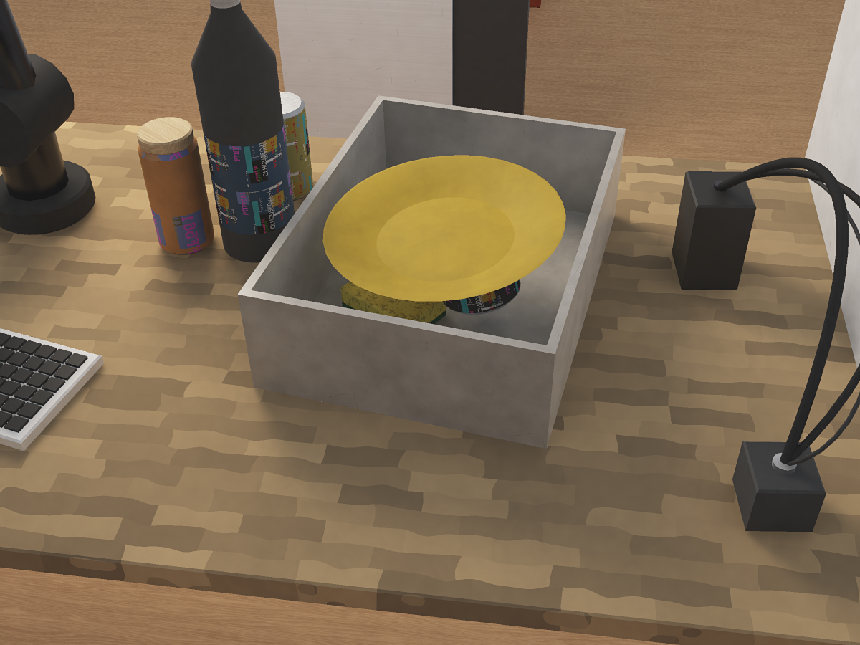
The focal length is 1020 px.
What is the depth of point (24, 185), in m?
1.218
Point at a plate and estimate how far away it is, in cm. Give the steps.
Pixel: (444, 228)
Opposite edges: (323, 241), (565, 214)
Size in the image = √((565 − 323)² + (241 − 214)²) = 244 px
True size ≈ 24.8 cm
Depth = focal length × true size / size in the image = 1020 × 24.8 / 244 = 103.7 cm
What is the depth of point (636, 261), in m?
1.180
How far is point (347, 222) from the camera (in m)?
1.079
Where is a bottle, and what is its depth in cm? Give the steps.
Pixel: (243, 131)
Opposite edges: (203, 135), (283, 124)
Size in the image = √((283 − 203)² + (135 − 124)²) = 81 px
True size ≈ 8.6 cm
Depth = focal length × true size / size in the image = 1020 × 8.6 / 81 = 108.3 cm
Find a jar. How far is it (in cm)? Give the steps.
Pixel: (175, 185)
Opposite edges: (161, 118), (192, 253)
Size in the image = √((192 − 161)² + (253 − 118)²) = 139 px
True size ≈ 15.8 cm
Depth = focal length × true size / size in the image = 1020 × 15.8 / 139 = 115.9 cm
